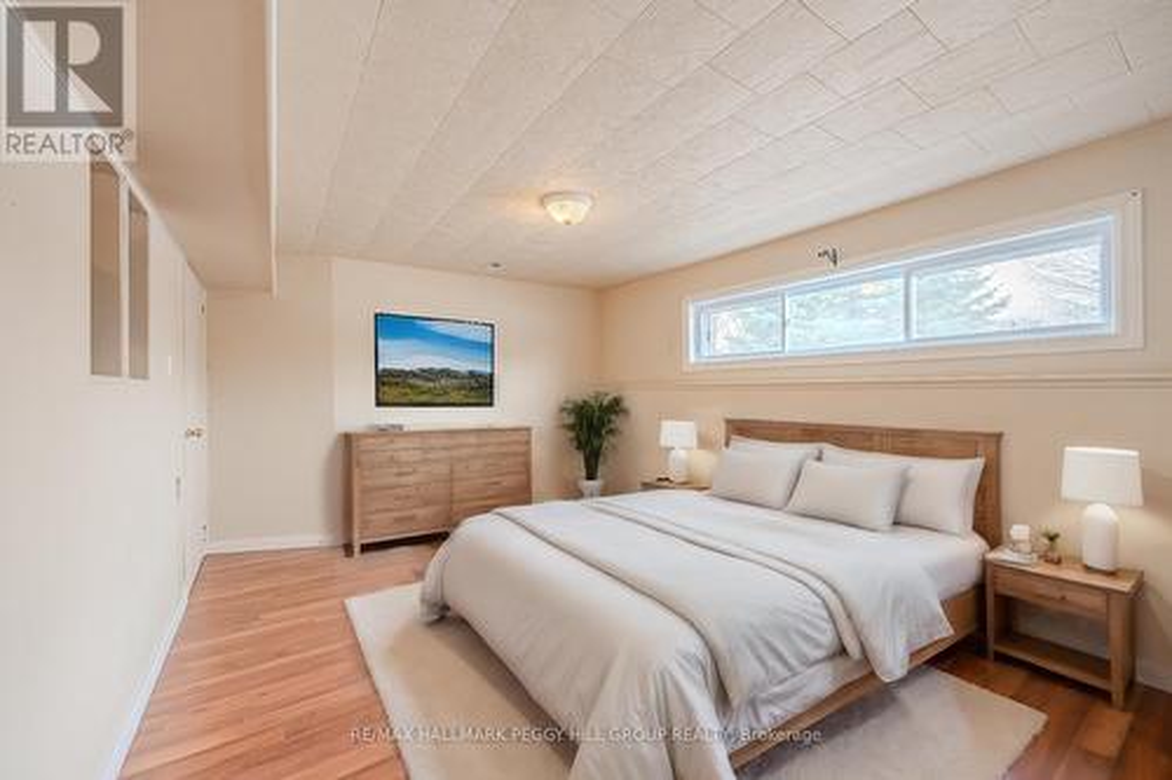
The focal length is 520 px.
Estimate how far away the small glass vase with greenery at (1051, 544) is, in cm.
246.7
